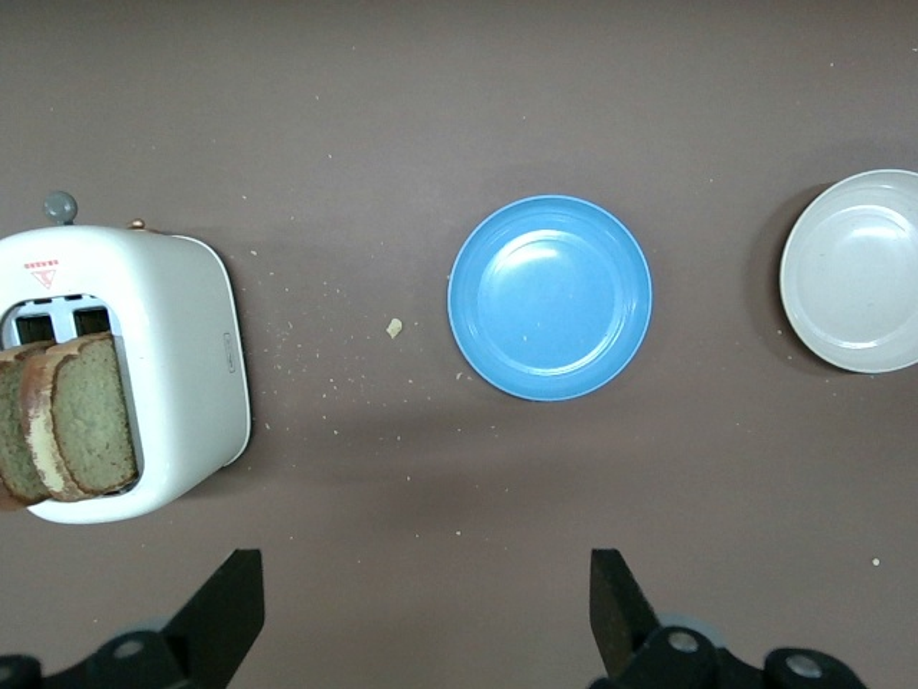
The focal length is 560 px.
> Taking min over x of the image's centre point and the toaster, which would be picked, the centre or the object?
The object.
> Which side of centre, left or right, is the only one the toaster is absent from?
Right.
